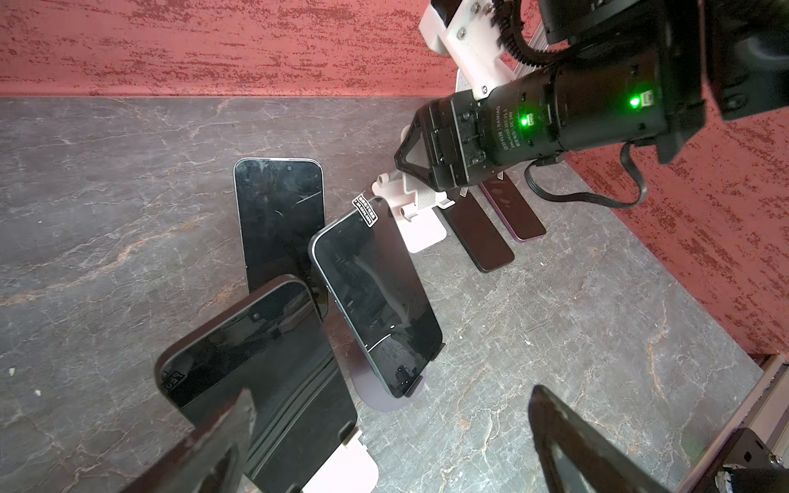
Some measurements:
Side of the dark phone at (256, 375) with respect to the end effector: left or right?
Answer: Left.
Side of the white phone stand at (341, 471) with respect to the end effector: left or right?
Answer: Left.
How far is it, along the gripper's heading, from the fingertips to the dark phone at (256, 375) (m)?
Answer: Roughly 0.040 m.
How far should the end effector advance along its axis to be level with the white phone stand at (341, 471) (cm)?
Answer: Roughly 7.3 cm.
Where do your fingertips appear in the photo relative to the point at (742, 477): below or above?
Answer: Above.
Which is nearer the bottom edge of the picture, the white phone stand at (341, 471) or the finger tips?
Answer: The white phone stand at (341, 471).
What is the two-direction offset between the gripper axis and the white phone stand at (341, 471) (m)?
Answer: Left: 0.042 m / down: 0.187 m.
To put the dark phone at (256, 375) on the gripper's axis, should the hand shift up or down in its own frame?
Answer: Down.
